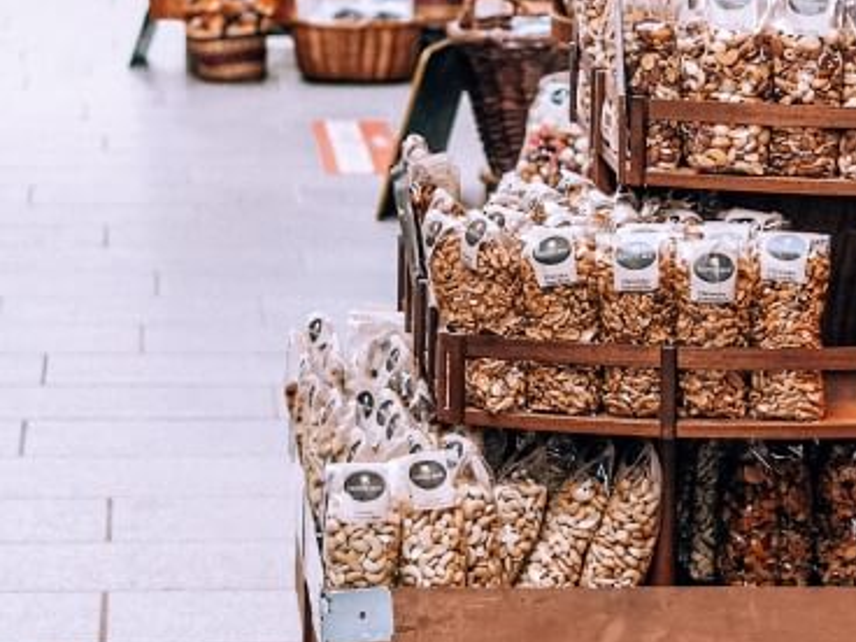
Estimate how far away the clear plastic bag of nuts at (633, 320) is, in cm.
338.9
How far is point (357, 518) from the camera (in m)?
3.305
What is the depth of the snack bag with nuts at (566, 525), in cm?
341.0
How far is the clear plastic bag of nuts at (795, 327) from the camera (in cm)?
340.6
